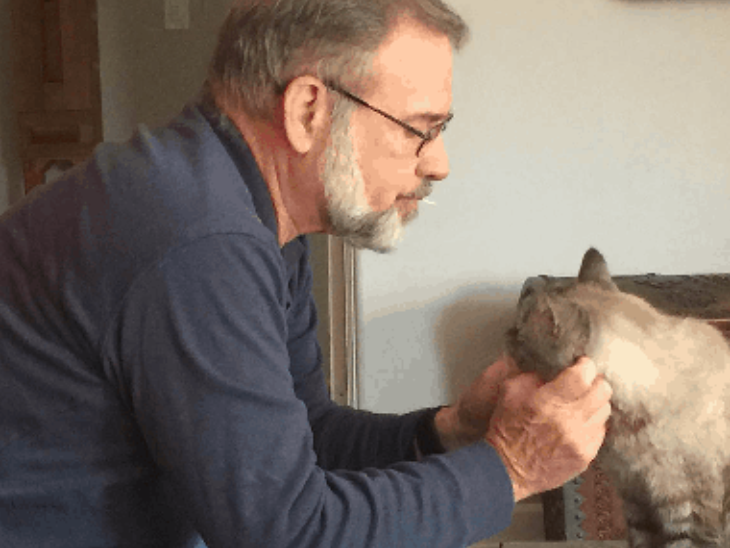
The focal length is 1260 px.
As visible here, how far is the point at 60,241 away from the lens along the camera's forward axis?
1265mm

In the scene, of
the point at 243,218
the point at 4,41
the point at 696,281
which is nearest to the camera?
the point at 243,218

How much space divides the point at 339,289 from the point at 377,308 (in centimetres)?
22

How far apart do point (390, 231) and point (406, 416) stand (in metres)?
0.29

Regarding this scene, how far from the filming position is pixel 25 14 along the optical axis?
16.9 ft

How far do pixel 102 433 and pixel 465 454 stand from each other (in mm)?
382

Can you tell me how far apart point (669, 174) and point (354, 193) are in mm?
1868

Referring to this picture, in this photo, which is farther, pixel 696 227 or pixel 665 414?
pixel 696 227

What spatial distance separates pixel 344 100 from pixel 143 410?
0.42 m

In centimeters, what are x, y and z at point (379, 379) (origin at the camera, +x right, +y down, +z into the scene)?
(4, 27, 322)

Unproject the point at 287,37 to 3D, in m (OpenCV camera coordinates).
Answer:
(-0.08, -0.26, 1.40)

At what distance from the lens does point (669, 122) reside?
10.3 feet

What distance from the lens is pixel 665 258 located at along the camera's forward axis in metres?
3.18

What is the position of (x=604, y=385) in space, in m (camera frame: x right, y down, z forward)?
(0.26, 0.12, 1.39)

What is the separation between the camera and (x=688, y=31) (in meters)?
3.13

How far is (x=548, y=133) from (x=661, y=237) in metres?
0.39

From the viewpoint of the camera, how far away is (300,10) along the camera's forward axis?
4.58 ft

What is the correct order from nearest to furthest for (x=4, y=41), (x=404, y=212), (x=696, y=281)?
(x=404, y=212), (x=696, y=281), (x=4, y=41)

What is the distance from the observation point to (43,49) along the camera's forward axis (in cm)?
519

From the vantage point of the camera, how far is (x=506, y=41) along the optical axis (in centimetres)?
314

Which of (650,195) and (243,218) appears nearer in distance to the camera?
(243,218)

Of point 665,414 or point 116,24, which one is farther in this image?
point 116,24

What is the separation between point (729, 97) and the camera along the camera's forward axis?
3.13 metres
